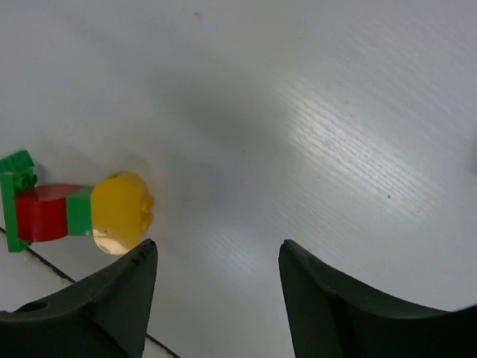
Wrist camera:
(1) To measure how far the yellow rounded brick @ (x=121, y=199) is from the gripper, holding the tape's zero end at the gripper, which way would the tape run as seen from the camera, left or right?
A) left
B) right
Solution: A)
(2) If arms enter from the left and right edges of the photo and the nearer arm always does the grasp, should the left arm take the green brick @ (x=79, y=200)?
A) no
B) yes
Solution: B)
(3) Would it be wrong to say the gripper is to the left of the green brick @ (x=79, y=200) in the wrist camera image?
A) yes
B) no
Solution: A)
